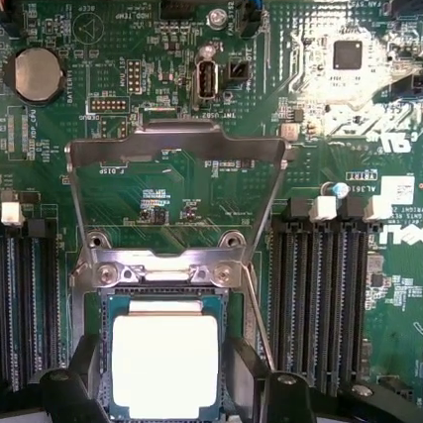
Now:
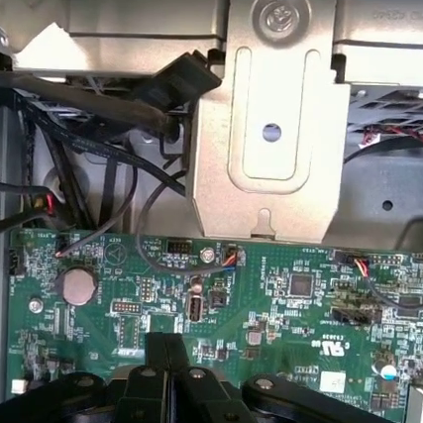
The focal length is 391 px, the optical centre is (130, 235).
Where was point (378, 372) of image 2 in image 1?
out of view
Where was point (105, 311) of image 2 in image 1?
[79, 113]
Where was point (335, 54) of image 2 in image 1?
out of view
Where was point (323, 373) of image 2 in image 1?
[384, 179]
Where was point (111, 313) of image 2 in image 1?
[87, 115]
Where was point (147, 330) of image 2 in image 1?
[139, 132]
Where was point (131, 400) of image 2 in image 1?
on the gripper
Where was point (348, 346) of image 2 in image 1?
[415, 137]
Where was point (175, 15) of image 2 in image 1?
out of view
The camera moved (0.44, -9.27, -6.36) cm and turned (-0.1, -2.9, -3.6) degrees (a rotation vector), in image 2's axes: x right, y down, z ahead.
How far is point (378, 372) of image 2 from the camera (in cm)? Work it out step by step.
In image 1: out of view, so can't triangulate
Estimated depth ~ 21.0 cm
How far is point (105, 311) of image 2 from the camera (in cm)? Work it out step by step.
In image 1: (79, 113)
Lens distortion: small
With the camera's turn undone = (79, 113) rotated by (0.1, 2.9, 3.6) degrees = (107, 111)
Shift in y = 111 - 311 = -200 px
Pixels from centre = 111 - 235 = -124 px
Depth = (focal length * move down - pixels from centre * move ahead) / shift = (391 * (-9.27) - (-124) * (-6.36)) / (-200) = (-3624.57 - 788.64) / (-200) = -4413.21 / (-200) = 22.1 cm
